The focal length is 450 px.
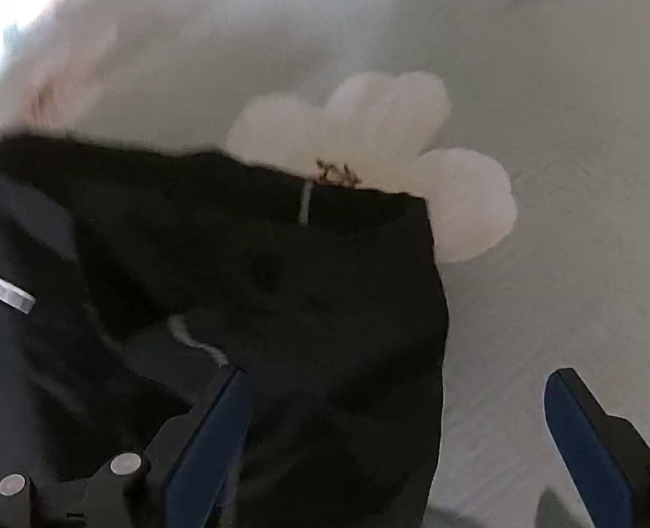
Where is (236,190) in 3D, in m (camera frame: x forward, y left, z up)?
(0.295, 0.060, 0.049)

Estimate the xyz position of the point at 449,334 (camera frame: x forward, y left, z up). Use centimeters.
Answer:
(24.7, -7.1, -4.1)

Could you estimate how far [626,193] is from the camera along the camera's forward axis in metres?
0.256

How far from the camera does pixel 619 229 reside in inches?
9.78

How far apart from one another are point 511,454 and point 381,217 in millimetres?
162

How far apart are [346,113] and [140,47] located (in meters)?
0.265

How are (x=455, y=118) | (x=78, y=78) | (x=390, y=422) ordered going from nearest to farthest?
1. (x=390, y=422)
2. (x=455, y=118)
3. (x=78, y=78)

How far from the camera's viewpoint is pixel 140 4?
0.456 meters

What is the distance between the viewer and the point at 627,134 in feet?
0.895

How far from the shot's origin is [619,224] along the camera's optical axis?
250 millimetres

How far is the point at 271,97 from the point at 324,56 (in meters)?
0.060

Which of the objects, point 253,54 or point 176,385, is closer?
point 176,385

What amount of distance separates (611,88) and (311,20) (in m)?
0.278

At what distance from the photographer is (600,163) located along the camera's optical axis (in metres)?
0.269

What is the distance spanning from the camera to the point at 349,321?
0.246 meters

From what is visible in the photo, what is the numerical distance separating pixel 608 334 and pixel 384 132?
207mm

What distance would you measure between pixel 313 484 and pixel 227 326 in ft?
0.334

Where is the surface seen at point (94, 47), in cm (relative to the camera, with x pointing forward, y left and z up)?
(43.8, 28.6, 24.9)

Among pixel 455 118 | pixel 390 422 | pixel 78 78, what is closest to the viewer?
pixel 390 422

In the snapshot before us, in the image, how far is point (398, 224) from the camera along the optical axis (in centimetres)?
27.4

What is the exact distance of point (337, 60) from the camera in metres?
0.349

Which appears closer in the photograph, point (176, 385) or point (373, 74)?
point (176, 385)

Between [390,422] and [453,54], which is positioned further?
[453,54]
